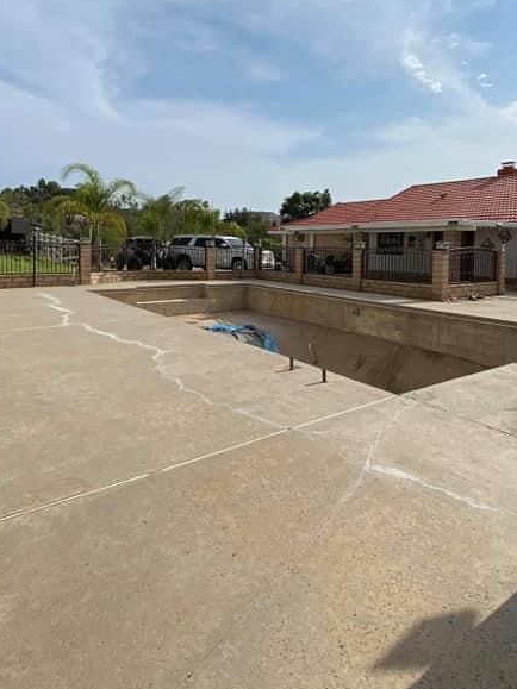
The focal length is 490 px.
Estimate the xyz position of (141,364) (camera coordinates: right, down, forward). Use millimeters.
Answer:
(-1424, 188, 6144)

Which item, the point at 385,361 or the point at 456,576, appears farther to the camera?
the point at 385,361

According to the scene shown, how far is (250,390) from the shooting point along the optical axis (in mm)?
5146

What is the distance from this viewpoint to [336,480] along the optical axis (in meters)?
3.33

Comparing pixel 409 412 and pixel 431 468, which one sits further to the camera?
pixel 409 412

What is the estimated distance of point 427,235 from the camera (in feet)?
61.0

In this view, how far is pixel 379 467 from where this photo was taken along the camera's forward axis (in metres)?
3.51

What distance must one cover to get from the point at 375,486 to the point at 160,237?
1927 centimetres

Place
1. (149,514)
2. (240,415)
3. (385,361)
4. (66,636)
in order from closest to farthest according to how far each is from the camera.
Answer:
(66,636) < (149,514) < (240,415) < (385,361)

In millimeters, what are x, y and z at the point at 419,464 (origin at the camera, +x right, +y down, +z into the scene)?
(1147, 812, 3560)

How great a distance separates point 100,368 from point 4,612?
3831 millimetres

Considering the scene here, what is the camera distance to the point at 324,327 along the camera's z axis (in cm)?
1318

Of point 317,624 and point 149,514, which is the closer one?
point 317,624

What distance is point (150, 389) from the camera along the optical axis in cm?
518

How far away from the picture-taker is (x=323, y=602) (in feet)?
7.65

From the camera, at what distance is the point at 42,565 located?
259 cm

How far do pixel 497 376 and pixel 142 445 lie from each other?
4.15 meters

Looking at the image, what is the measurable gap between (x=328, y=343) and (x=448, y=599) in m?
10.7

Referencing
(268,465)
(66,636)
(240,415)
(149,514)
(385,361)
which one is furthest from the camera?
(385,361)

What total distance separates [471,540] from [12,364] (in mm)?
5286

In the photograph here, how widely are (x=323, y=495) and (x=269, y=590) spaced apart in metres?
0.85

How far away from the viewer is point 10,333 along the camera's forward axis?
7749 millimetres

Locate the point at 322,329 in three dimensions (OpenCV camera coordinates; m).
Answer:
(1.75, -0.52, 13.20)
